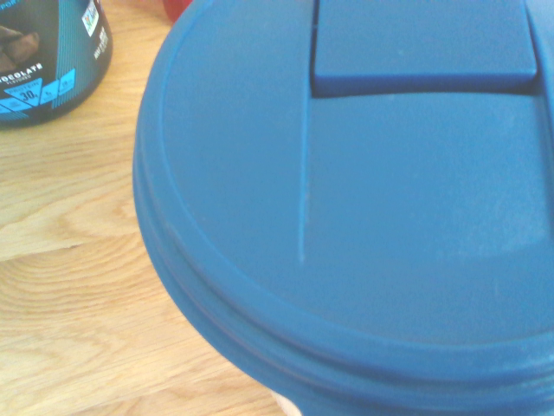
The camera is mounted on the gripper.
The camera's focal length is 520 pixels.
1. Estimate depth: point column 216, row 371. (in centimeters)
That's 29.8 centimetres.
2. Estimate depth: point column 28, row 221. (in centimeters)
That's 34.6 centimetres.
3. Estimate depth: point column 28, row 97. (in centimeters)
That's 35.0 centimetres.
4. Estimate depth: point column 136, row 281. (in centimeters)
That's 32.5 centimetres.
